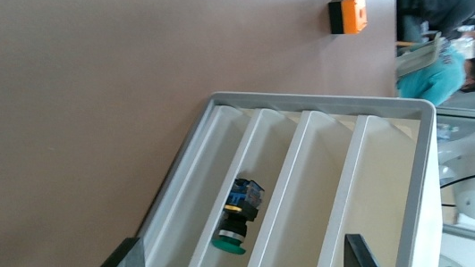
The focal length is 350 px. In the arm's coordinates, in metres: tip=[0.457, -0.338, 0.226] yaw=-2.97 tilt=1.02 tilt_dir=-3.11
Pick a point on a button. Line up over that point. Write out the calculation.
Button: pixel (235, 214)
Going straight down, the gripper lands at: (16, 163)
Gap right in the picture: about 0.157 m
Gap up in the picture: about -0.091 m
Picture right, in the arm's axes = (cos(yaw), sin(yaw)) = (cos(-2.97), sin(-2.97)) = (-0.985, -0.171)
Picture up, in the arm's axes = (-sin(yaw), cos(yaw)) = (0.171, -0.985)
Move = gap right * picture right + gap up * picture up = 0.157 * (-0.985, -0.171) + (-0.091) * (0.171, -0.985) = (-0.170, 0.063) m
Target = tip + move = (0.457, -0.338) + (-0.170, 0.063) = (0.287, -0.275) m
Distance to move = sqrt((-0.170)^2 + 0.063^2) = 0.181 m
Already lined up (within 0.02 m)? 0.181 >= 0.02, so no
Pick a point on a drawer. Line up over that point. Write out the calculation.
Drawer: pixel (278, 226)
Going straight down, the gripper lands at: (16, 163)
Gap right in the picture: about 0.156 m
Gap up in the picture: about -0.089 m
Picture right, in the arm's axes = (cos(yaw), sin(yaw)) = (cos(-2.97), sin(-2.97)) = (-0.985, -0.171)
Picture up, in the arm's axes = (-sin(yaw), cos(yaw)) = (0.171, -0.985)
Move = gap right * picture right + gap up * picture up = 0.156 * (-0.985, -0.171) + (-0.089) * (0.171, -0.985) = (-0.169, 0.061) m
Target = tip + move = (0.457, -0.338) + (-0.169, 0.061) = (0.288, -0.277) m
Distance to move = sqrt((-0.169)^2 + 0.061^2) = 0.180 m
Already lined up (within 0.02 m)? 0.180 >= 0.02, so no
